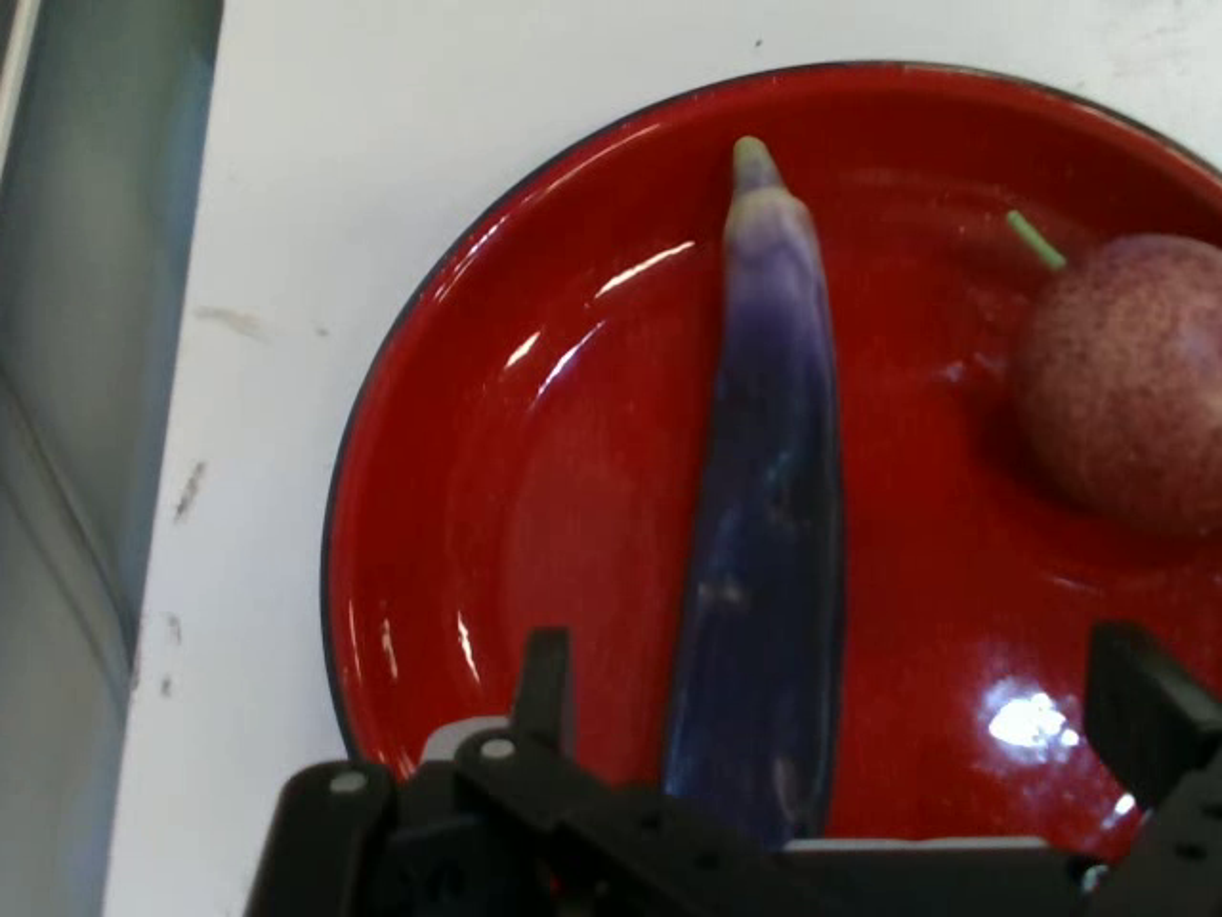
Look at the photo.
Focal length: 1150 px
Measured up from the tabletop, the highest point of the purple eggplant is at 4 cm.
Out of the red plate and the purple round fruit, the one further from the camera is the red plate.
